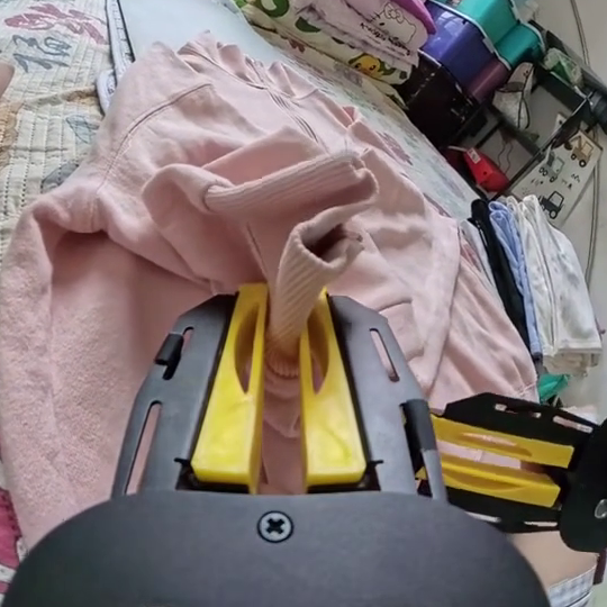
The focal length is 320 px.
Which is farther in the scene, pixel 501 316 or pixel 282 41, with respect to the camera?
pixel 282 41

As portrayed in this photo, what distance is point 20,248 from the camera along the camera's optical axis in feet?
0.466

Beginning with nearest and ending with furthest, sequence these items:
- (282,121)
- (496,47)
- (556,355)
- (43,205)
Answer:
(43,205)
(282,121)
(556,355)
(496,47)

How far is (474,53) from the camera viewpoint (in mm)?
1534

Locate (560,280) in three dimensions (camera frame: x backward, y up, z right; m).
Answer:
(-0.654, 0.046, 0.655)

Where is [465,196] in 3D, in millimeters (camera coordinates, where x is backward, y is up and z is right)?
(-1133, 417, 658)

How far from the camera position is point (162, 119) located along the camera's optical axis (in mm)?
267

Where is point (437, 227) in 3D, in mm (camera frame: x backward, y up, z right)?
(-562, 140, 257)

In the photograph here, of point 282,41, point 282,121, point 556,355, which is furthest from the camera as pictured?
point 282,41

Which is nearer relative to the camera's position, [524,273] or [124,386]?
[124,386]

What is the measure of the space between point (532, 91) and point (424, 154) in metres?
1.823

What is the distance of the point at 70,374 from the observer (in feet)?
0.451

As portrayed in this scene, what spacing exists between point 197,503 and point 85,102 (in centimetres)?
43.4

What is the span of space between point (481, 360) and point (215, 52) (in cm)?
68.6

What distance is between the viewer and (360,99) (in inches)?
40.79

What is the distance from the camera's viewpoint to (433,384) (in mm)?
316

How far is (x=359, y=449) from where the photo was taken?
70 mm

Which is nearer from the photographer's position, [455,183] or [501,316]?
[501,316]

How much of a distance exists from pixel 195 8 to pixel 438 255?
1.089m

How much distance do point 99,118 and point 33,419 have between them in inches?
13.08

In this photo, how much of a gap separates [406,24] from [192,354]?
177.0 centimetres

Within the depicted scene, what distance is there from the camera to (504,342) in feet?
1.613

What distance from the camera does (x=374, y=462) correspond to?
0.221ft
